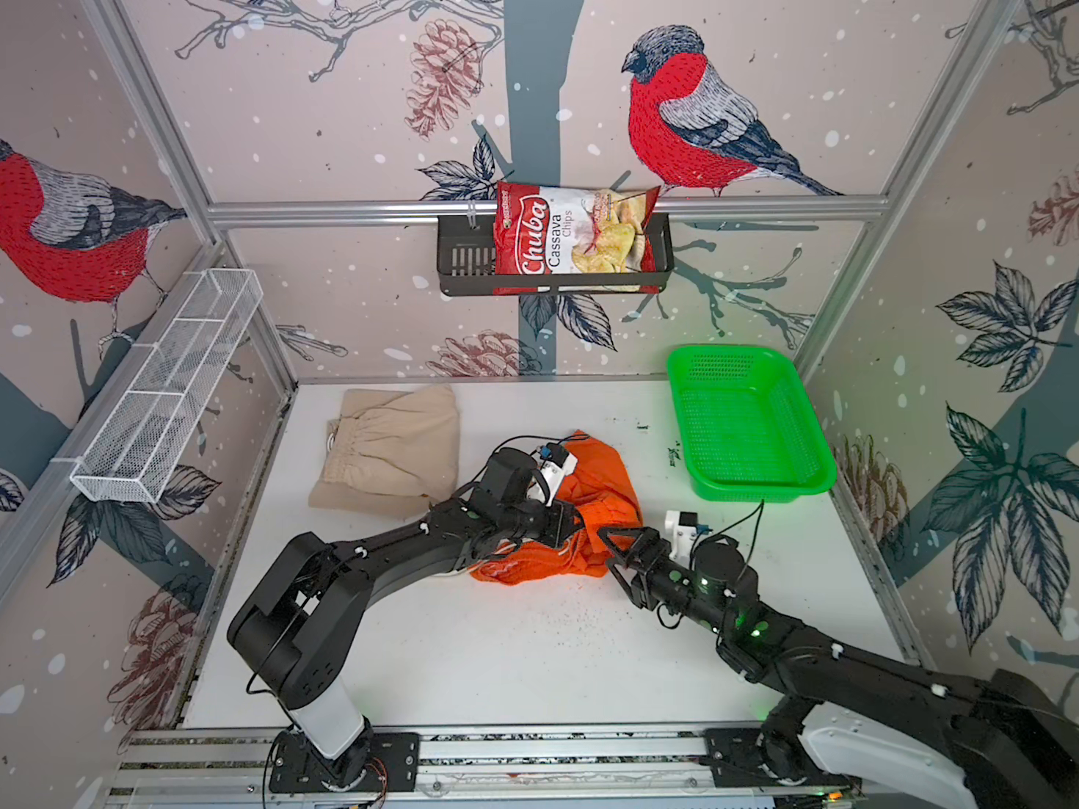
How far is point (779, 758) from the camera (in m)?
0.661
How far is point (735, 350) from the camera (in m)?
1.199
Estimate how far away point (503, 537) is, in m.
0.704
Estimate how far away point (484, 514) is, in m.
0.699
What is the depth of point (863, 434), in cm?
104.3
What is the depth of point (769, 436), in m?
1.130
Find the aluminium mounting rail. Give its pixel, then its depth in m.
(452, 761), 0.762 m
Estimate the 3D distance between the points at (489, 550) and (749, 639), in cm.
32.8
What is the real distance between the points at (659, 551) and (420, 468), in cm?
50.0
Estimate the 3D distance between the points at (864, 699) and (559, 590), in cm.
47.3
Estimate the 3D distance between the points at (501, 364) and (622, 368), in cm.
28.2
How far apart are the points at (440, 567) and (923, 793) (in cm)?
52.4
